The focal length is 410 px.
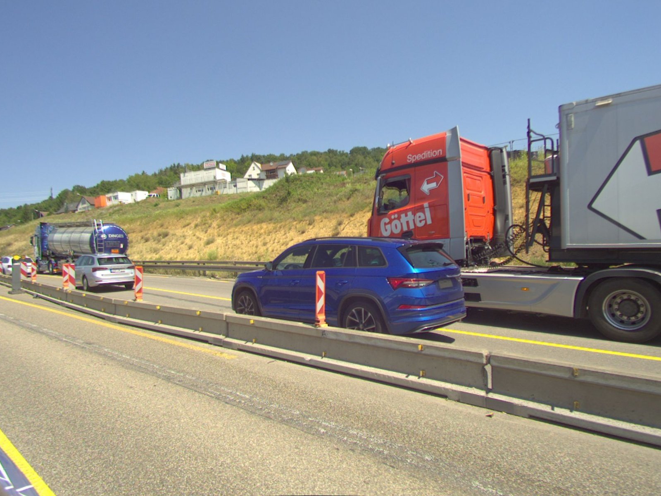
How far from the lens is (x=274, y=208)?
1335 inches

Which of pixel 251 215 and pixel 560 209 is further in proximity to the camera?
pixel 251 215

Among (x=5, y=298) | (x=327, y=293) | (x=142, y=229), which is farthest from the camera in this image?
(x=142, y=229)

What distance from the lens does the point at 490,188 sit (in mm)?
7638

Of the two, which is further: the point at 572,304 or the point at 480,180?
the point at 480,180

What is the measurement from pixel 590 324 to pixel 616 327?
39cm

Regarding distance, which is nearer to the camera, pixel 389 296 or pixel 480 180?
pixel 389 296

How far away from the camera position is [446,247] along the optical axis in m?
5.60

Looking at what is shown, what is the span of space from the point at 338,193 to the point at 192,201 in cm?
5370

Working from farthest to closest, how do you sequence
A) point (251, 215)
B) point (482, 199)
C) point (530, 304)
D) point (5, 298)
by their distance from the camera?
1. point (251, 215)
2. point (5, 298)
3. point (482, 199)
4. point (530, 304)

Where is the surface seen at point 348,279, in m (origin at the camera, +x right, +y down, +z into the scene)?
(0.26, 0.46, 6.09)

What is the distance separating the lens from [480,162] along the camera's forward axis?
7.81 meters

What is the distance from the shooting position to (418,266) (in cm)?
554

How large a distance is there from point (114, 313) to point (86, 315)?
61.5 inches

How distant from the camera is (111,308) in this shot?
8968mm

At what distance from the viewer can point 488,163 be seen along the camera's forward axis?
7.73m

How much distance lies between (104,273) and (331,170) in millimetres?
28443

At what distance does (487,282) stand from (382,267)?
1.45 meters

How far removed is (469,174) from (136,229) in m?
50.8

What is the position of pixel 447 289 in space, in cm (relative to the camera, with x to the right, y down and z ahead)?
(148, 51, 530)

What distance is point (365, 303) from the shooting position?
19.6 feet

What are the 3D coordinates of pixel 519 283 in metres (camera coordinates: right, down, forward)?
(3.30, 0.61, 7.29)

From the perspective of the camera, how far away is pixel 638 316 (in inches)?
268
